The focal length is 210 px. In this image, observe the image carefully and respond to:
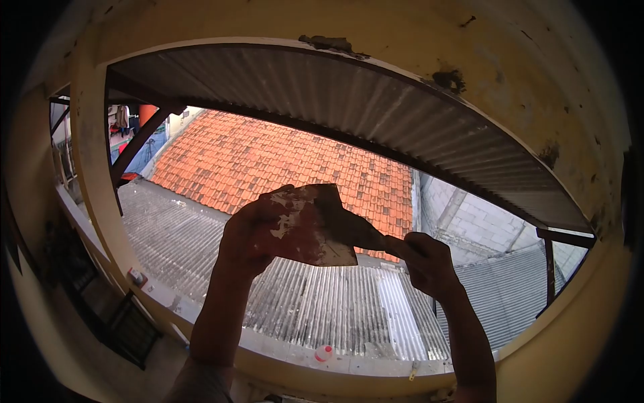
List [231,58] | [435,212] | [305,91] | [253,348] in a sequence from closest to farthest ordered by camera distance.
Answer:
1. [231,58]
2. [305,91]
3. [253,348]
4. [435,212]

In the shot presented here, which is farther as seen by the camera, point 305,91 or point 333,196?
point 305,91

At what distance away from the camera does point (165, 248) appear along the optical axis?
249.8cm

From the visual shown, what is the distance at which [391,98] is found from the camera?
0.604m

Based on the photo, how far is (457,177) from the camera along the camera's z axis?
1.162 metres

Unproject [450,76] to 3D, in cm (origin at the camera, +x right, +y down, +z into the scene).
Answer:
(24.7, -23.3, 28.5)

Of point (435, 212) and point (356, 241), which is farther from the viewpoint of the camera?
point (435, 212)

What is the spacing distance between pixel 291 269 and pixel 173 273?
1852 mm

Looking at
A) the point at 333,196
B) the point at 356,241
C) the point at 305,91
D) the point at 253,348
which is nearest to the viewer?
the point at 356,241

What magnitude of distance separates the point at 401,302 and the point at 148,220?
461.7 centimetres

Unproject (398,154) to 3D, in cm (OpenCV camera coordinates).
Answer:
(48.9, -28.7, 122.8)

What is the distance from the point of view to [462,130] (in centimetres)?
59.1

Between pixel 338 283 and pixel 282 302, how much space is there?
1.041m

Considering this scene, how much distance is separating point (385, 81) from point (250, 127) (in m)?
5.778

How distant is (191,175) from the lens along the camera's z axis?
4.248 meters

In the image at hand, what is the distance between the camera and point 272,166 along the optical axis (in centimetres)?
476.4

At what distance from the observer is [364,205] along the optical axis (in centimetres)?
462.8

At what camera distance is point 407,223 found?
4.546 meters

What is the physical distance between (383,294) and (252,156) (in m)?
4.253

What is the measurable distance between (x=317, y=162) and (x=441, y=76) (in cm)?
485.5

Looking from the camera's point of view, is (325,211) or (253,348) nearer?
(325,211)

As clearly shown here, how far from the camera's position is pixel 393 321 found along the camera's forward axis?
8.196ft

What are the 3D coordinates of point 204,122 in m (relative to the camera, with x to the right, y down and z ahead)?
(-3.742, -2.475, 5.605)
